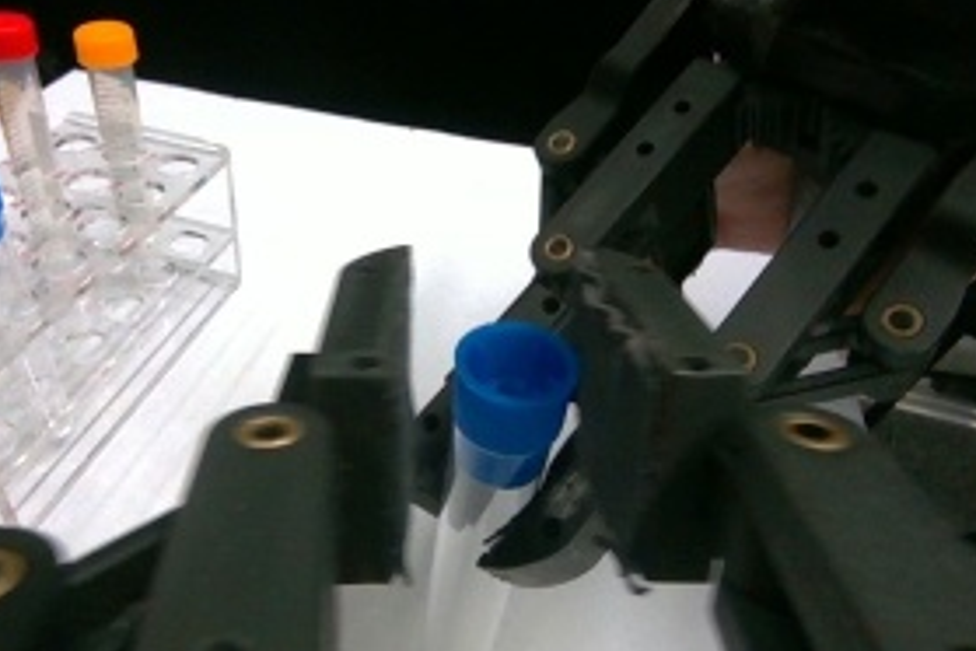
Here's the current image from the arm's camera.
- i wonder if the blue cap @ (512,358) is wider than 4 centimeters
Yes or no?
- no
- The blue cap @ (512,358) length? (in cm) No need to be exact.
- Roughly 2 centimeters at its longest.
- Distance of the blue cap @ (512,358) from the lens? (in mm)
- That's 108 millimeters.
